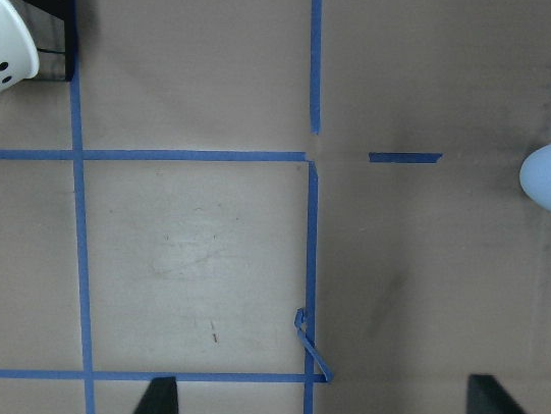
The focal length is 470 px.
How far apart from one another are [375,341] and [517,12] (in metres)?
0.36

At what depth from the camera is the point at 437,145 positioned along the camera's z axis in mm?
472

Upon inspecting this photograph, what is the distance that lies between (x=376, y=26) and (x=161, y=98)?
0.736ft

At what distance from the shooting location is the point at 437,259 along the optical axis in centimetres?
48.8

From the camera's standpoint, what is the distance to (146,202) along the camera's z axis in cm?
49.2

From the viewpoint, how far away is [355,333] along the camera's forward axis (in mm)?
503

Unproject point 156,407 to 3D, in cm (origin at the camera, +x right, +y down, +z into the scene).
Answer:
(-3.1, 5.3, 12.4)

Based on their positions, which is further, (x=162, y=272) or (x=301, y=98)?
(x=162, y=272)

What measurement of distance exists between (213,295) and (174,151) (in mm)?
156

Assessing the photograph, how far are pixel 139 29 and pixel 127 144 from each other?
0.11 metres

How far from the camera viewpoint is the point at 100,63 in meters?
0.47

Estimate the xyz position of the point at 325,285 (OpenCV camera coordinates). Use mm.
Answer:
(53, 83, 497)

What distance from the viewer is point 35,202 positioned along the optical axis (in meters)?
0.50

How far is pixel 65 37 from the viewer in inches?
18.28

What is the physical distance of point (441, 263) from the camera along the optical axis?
1.604 feet

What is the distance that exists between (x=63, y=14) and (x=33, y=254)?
0.24 metres

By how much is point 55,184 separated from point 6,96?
0.10 m

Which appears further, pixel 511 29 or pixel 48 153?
pixel 48 153

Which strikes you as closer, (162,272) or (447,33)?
(447,33)

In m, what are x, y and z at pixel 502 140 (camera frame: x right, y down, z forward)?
(0.229, -0.067, 0.469)

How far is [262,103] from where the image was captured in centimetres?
47.4
